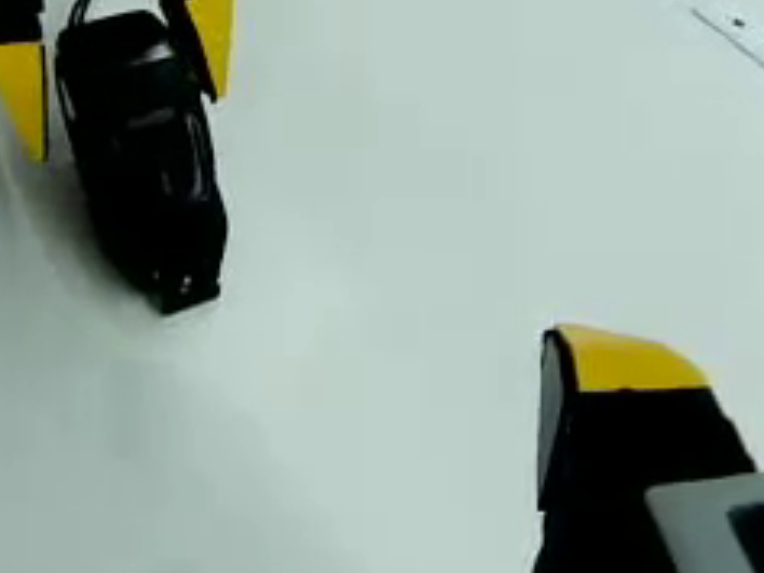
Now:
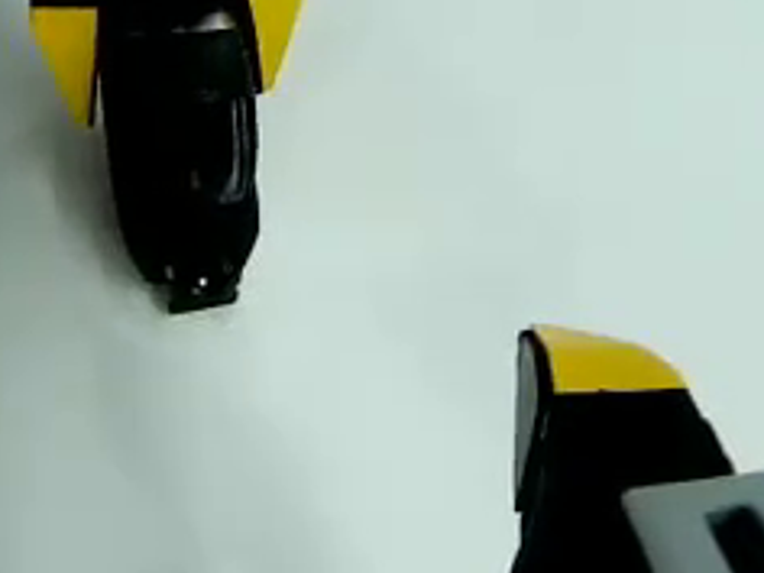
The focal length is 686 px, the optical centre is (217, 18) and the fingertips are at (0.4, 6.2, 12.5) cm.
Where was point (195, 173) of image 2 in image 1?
[166, 176]
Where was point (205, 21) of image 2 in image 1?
[150, 52]
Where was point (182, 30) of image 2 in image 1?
[131, 63]
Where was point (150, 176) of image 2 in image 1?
[122, 188]
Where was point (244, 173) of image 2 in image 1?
[206, 179]
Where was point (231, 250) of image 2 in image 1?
[206, 249]
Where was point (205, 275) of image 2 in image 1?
[188, 274]
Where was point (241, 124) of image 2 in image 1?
[197, 137]
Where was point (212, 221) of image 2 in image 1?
[185, 225]
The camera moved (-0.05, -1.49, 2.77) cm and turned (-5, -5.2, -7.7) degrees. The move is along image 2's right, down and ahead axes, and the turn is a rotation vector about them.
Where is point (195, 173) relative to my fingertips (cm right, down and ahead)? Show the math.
Match in image 1: (166, 176)
Lens distortion: small
With the camera's turn undone = (166, 176) rotated by (5, 5.2, 7.7) degrees = (212, 110)
Parallax in y = 110 − 173 = -63 px
Pixels from centre = 110 − 18 = 92 px
Depth = (focal length × move down − pixels from centre × move ahead) ÷ parallax = (686 × (-1.49) − 92 × 2.77) ÷ (-63) = (-1022.14 − 254.84) ÷ (-63) = -1276.98 ÷ (-63) = 20.3 cm
Right of the camera = (x − centre x) × depth ÷ focal length = (195 − 217) × 20.3 ÷ 686 = -0.7 cm
Down from the camera = (y − centre y) × depth ÷ focal length = (173 − 18) × 20.3 ÷ 686 = 4.6 cm
Offset = (right, down, depth) − fingertips = (-0.7, 4.6, 20.3) − (0.4, 6.2, 12.5) = (-1.1, -1.6, 7.8) cm
Would closing now pinch that exact spot? no
